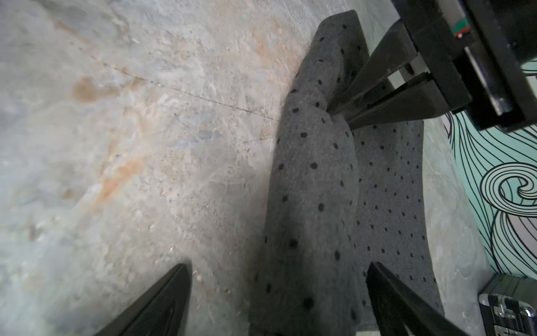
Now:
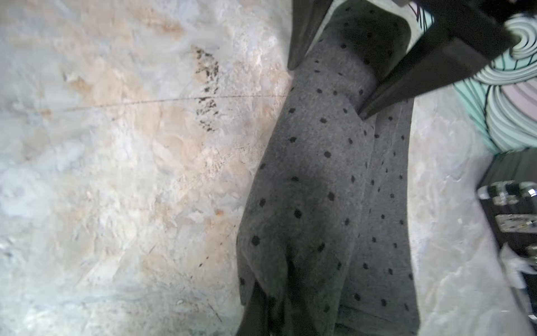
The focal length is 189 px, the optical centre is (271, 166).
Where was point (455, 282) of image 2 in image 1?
out of view
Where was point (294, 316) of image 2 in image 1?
on the gripper
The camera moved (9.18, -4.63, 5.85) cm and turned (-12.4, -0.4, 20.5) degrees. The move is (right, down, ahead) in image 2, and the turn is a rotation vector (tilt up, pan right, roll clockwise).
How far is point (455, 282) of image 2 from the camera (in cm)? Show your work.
In image 1: out of view, so can't triangulate
Depth by eye ≈ 26.6 cm
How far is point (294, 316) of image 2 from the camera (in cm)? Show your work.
In image 1: it moves with the camera, so can't triangulate
Depth by eye ≈ 6.2 cm
